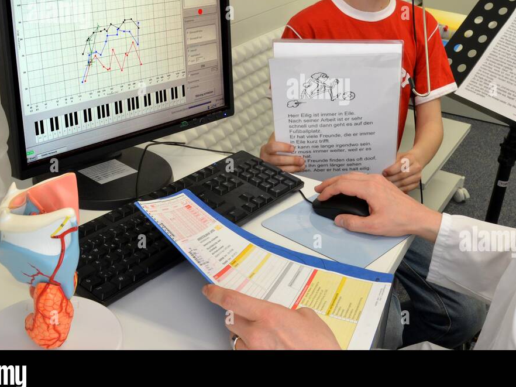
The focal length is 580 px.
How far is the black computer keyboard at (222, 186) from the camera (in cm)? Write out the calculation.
Endpoints: (76, 293), (283, 171)
Real size ≈ 35.9 cm
Apparent size = √((283 - 76)² + (293 - 171)²) = 240 px
Distance from the camera = focal length · real size / apparent size = 580 · 35.9 / 240 = 86.8 cm
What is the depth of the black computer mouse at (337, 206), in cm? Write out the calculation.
Endpoints: (312, 209), (367, 203)
Real size ≈ 9.7 cm
Apparent size = √((367 - 312)² + (209 - 203)²) = 55 px
Distance from the camera = focal length · real size / apparent size = 580 · 9.7 / 55 = 102.3 cm
